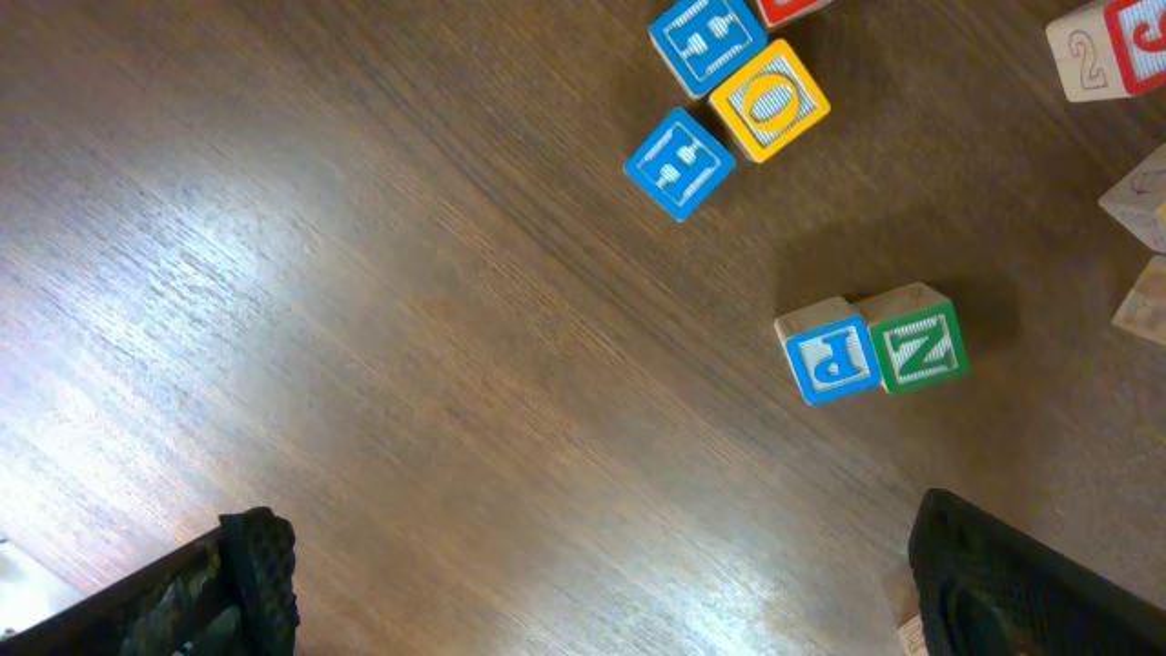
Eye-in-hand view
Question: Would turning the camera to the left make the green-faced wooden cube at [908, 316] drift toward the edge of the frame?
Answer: yes

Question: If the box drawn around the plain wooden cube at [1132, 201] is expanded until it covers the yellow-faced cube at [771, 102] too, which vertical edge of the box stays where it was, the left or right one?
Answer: right

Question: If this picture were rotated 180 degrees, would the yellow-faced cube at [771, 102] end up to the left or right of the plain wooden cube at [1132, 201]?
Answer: right

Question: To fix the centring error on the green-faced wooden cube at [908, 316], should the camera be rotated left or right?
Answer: right

